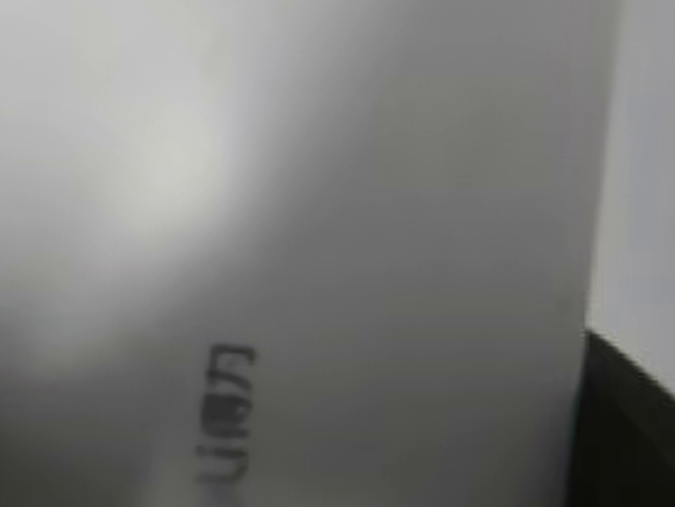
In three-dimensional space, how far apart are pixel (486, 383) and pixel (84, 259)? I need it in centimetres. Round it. around 4 centimetres
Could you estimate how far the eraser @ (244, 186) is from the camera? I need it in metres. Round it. around 0.10 metres
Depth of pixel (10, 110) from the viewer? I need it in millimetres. around 102 millimetres
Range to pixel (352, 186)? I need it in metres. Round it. around 0.10 metres
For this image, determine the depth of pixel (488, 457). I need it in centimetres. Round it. around 11 centimetres
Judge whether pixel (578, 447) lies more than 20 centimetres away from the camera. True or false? false
